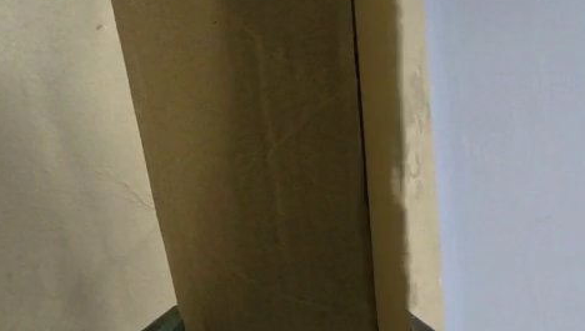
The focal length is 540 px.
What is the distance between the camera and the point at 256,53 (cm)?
9.2 cm
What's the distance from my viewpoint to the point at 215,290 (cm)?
10.9 cm
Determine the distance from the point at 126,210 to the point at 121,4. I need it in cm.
17.5 cm
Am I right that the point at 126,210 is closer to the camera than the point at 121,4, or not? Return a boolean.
false
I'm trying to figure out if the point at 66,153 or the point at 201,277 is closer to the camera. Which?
the point at 201,277
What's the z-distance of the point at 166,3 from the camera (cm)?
9.6 cm
